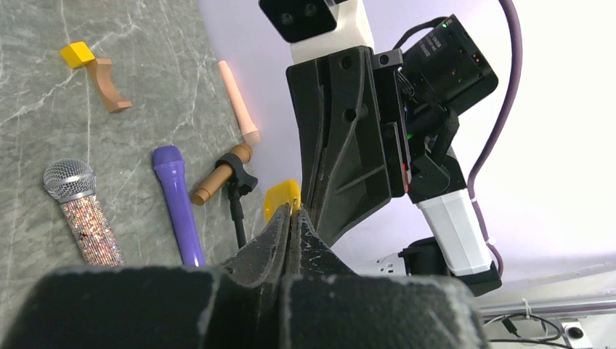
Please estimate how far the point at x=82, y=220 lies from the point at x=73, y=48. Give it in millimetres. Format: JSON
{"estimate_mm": 241}

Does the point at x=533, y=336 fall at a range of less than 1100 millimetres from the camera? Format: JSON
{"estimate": true}

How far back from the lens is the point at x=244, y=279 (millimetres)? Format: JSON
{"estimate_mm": 69}

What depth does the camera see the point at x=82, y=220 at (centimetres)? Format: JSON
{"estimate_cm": 36.5}

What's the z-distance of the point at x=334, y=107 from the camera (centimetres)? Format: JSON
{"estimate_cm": 18.8}

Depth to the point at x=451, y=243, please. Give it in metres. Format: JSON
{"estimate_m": 0.399}

